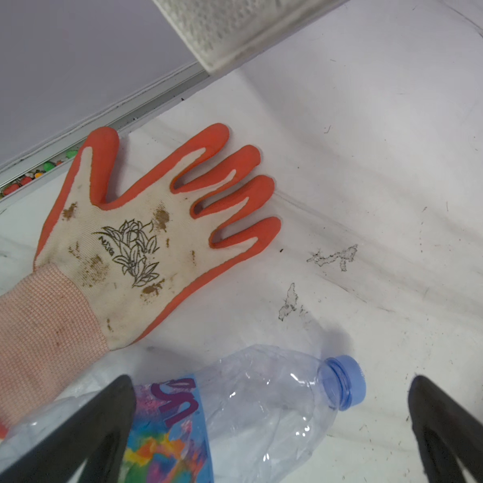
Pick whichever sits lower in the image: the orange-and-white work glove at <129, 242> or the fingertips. The fingertips
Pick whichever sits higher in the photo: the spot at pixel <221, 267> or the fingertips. The spot at pixel <221, 267>
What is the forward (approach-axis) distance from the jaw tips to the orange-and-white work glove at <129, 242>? Approx. 9.7 centimeters
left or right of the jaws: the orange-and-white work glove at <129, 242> Left
